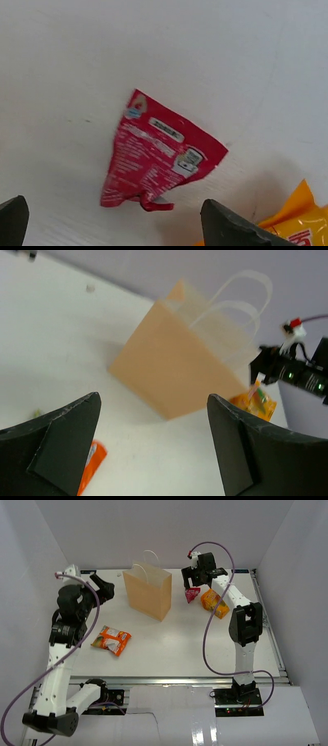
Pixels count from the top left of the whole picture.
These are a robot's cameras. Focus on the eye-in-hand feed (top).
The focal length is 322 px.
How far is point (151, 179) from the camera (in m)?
0.254
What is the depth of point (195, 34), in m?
0.275
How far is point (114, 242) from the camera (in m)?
0.286
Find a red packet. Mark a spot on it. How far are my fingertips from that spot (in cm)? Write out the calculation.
Where the fingertips would meet: at (113, 206), depth ≈ 14.9 cm
Red packet: at (156, 158), depth ≈ 26.1 cm
Ahead = object depth - fingertip depth = 26.1 - 14.9 = 11.2 cm
Right of the fingertips ≈ 3.0 cm
Down from the fingertips ≈ -2.7 cm
Total distance = √(ahead² + right² + down²) = √(11.2² + 3.0² + (-2.7)²) = 11.9 cm
